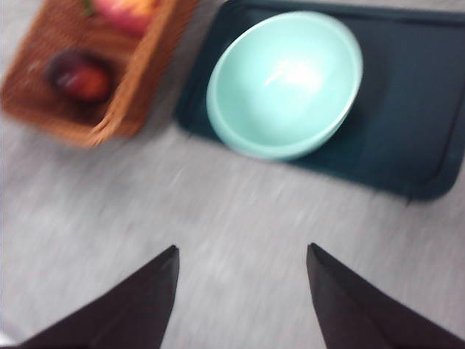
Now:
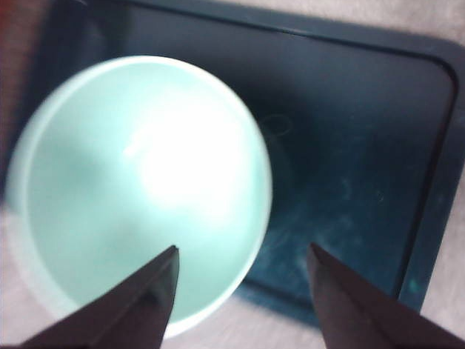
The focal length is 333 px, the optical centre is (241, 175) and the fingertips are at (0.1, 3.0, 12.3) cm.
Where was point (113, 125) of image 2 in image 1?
[258, 65]
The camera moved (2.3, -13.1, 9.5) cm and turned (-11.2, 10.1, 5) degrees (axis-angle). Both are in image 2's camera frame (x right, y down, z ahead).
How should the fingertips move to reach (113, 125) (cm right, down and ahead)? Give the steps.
In image 1: (258, 65)
Lens distortion: small
Corrected for the turn = (258, 65) rotated by (11.2, -10.1, -5) degrees = (184, -13)
Disparity in y = -13 - 125 = -138 px
Pixels from centre = -13 - 175 = -188 px
Depth = (focal length * move down - pixels from centre * move ahead) / disparity = (333 * (-13.1) - (-188) * 9.5) / (-138) = (-4362.3 - (-1786)) / (-138) = -2576.3 / (-138) = 18.7 cm
Right of the camera = (x - centre x) * depth / focal length = (113 - 241) * 18.7 / 333 = -7.2 cm
Down from the camera = (y - centre y) * depth / focal length = (125 - 175) * 18.7 / 333 = -2.8 cm
Offset = (right, down, depth) - fingertips = (-7.2, -2.8, 18.7) - (0.1, 3.0, 12.3) = (-7.3, -5.8, 6.4) cm
If I closed now, would that point be between the fingertips? no
